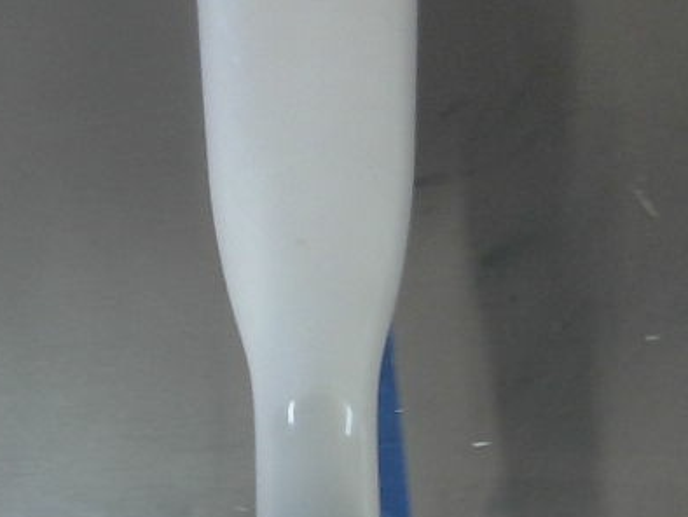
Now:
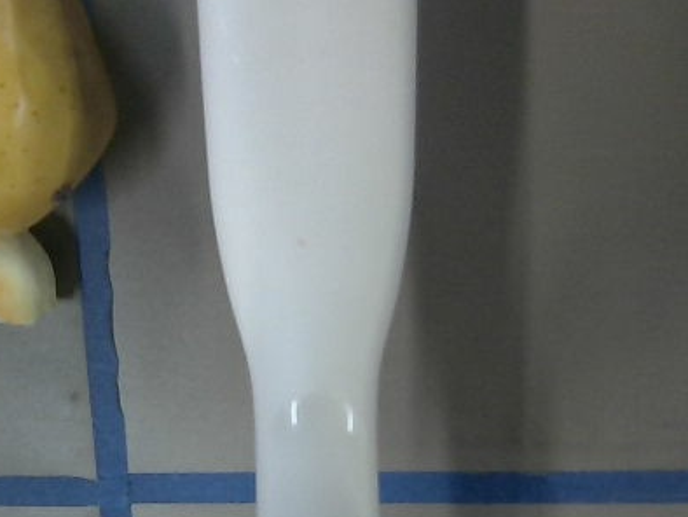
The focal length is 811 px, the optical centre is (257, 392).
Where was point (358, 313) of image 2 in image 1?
moved
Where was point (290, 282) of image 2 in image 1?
moved
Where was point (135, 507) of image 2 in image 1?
out of view
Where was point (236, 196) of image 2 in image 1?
moved
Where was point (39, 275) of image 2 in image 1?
out of view
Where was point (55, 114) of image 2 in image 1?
out of view
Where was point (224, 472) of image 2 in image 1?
out of view
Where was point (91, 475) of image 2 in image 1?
out of view
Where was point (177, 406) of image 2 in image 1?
out of view
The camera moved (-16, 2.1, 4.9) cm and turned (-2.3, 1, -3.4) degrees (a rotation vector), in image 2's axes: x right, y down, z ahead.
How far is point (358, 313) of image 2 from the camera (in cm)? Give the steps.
In image 1: it moved, so can't triangulate
Depth by eye ≈ 14.4 cm
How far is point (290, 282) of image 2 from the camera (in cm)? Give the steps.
In image 1: it moved, so can't triangulate
Depth by eye ≈ 14.2 cm
